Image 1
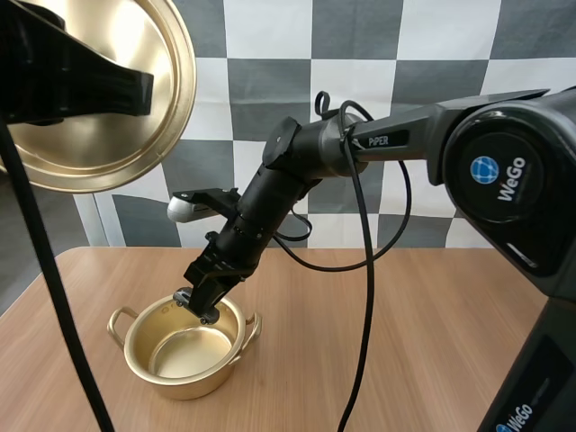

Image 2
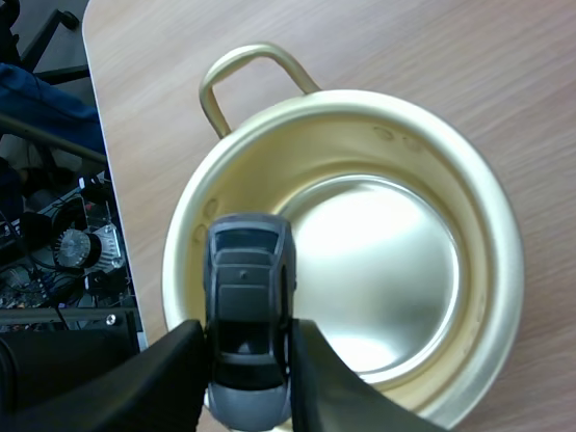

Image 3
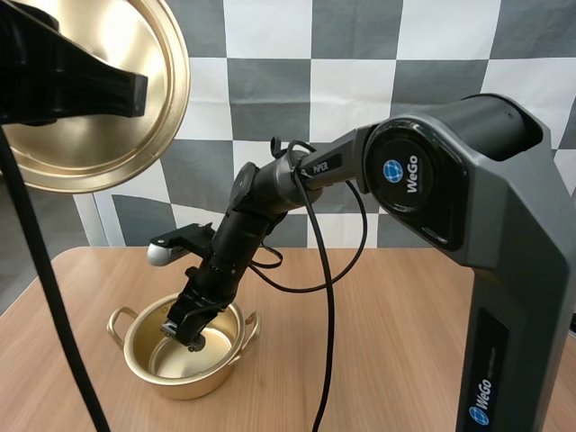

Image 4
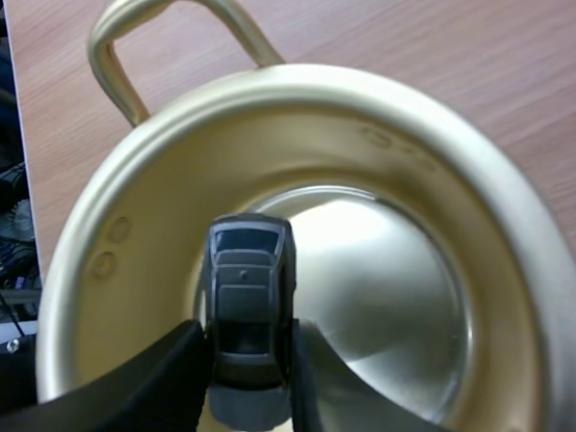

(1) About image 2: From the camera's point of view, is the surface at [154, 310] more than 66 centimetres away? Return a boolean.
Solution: false
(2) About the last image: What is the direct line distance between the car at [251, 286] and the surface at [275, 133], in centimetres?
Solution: 6.4
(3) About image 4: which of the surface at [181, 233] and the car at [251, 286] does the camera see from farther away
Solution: surface at [181, 233]
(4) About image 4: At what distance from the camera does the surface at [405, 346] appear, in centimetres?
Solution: 15.9
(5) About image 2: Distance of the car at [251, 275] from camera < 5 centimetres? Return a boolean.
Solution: false
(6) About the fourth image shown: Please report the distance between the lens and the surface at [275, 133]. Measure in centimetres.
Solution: 14.6
